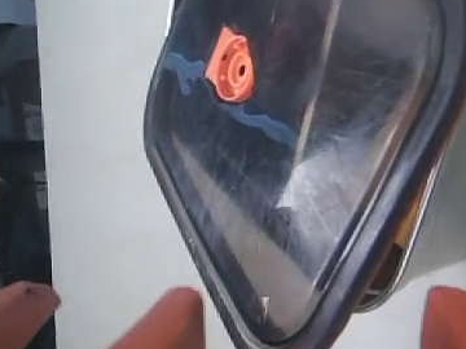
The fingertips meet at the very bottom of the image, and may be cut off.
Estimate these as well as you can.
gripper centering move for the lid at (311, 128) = left: 0.001 metres / up: 0.004 metres
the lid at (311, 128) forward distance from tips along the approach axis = 0.118 metres
